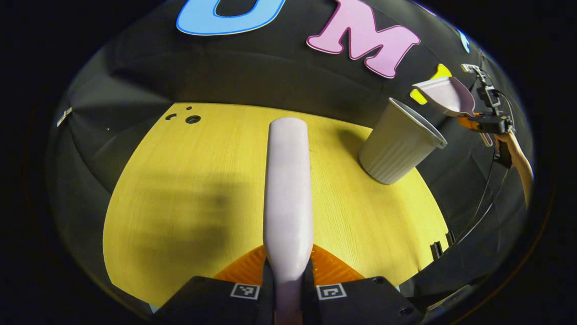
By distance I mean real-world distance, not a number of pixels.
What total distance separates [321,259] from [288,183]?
0.073 m

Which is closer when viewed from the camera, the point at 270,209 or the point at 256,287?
the point at 256,287

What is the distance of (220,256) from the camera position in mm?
219

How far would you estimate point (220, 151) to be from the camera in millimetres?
396

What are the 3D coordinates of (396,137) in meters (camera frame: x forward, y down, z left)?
(0.370, -0.081, -0.293)

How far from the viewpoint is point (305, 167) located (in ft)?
0.415

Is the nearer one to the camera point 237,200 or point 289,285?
point 289,285

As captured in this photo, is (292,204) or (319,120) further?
(319,120)

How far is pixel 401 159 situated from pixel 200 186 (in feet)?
1.721

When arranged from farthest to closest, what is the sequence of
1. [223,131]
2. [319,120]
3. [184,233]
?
[319,120] > [223,131] > [184,233]

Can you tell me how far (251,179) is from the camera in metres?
0.361

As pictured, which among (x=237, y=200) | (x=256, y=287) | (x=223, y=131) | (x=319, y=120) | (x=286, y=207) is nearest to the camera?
(x=256, y=287)

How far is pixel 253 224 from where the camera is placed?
28.4 centimetres

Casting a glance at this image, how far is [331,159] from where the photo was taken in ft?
1.591

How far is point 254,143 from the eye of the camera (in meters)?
0.449

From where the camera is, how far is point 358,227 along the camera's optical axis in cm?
32.6

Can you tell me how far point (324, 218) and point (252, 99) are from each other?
1.704 feet

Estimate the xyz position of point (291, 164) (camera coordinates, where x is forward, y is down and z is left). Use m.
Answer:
(0.126, 0.002, -0.002)

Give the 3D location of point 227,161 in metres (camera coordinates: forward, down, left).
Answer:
(0.379, -0.005, 0.150)

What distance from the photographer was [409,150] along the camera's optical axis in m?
0.354

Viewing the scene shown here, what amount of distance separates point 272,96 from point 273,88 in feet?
0.122

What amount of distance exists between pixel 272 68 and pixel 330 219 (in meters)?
0.529

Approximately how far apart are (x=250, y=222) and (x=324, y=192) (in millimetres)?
194
